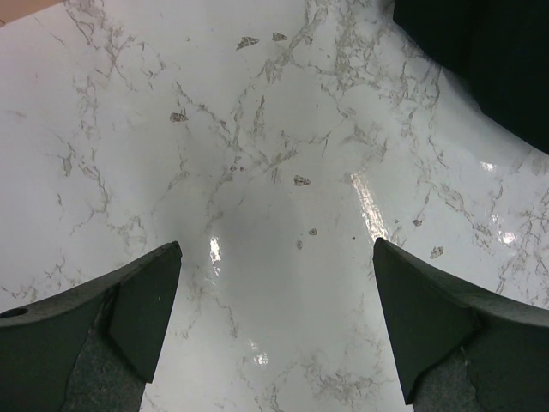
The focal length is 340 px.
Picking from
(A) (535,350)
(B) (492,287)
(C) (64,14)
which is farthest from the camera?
(B) (492,287)

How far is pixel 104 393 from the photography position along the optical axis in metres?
0.09

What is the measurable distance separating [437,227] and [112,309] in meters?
0.20

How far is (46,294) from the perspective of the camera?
0.674ft

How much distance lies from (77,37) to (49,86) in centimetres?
3.4

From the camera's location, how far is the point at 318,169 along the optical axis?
0.21 meters

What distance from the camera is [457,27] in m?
0.19

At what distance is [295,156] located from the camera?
213 millimetres

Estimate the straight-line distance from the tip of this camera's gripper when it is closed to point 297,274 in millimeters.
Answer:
75

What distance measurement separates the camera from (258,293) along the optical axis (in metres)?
0.22

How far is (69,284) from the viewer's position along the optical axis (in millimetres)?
206

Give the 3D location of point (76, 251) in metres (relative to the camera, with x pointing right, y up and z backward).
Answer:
(-0.125, -0.027, -0.205)

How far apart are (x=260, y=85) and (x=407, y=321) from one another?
0.16m

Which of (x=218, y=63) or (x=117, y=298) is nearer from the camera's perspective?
(x=117, y=298)

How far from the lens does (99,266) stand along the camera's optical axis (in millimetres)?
207

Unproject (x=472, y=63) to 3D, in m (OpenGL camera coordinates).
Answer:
(0.115, 0.086, -0.198)

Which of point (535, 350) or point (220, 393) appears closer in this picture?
point (535, 350)

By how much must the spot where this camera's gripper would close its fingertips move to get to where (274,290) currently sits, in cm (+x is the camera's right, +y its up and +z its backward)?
(-0.1, -3.5, -6.9)

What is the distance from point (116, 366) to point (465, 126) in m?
0.23

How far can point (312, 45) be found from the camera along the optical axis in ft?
0.69

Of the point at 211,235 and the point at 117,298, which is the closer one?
the point at 117,298

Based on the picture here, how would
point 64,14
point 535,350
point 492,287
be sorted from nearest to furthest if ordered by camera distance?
point 535,350, point 64,14, point 492,287

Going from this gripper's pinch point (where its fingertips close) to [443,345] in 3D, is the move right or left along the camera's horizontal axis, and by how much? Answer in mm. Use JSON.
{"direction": "right", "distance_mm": 44}

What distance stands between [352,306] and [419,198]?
84 millimetres

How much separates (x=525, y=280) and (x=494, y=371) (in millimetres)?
213

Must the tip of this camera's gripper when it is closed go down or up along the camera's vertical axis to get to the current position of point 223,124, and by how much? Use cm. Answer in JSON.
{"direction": "up", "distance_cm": 7.0}

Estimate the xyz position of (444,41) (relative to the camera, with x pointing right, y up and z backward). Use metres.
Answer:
(0.100, 0.100, -0.200)
